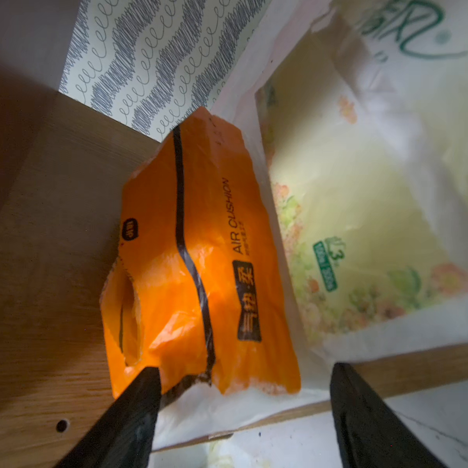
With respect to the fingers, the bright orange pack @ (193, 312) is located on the left.
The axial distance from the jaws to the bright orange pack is 1.3 cm.
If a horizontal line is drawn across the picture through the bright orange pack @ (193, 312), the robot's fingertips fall below it.
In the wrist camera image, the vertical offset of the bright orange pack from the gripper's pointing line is 1.7 cm up.
